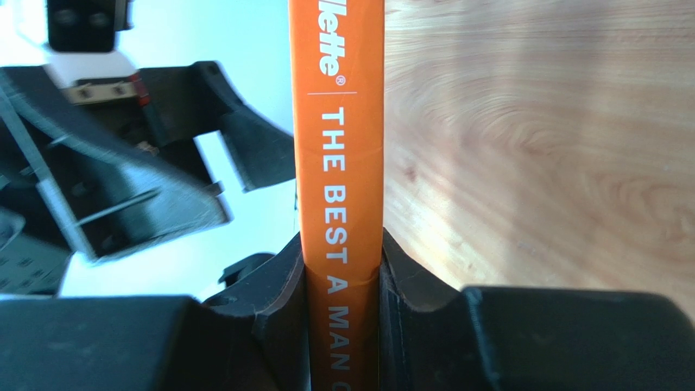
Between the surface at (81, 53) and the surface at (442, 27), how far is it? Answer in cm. 24.5 centimeters.
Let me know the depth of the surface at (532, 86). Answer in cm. 19.4 centimeters.
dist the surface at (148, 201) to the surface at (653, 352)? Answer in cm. 18.6 centimeters.
